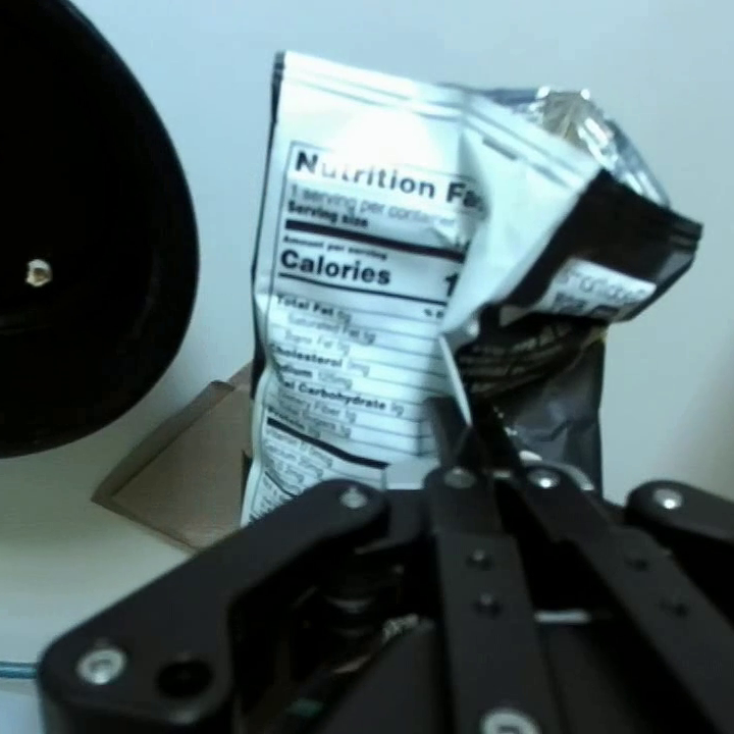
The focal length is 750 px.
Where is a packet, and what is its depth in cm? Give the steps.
Position in the image: (461, 246)
Opposite edges: (253, 285), (606, 324)
Span in the image = √((606 - 253)² + (324 - 285)²) = 355 px
True span ≈ 7.2 cm
Distance = focal length · true span / span in the image = 750 · 7.2 / 355 = 15.2 cm
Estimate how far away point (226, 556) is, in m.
0.10
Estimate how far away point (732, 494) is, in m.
0.37
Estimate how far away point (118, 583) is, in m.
0.41
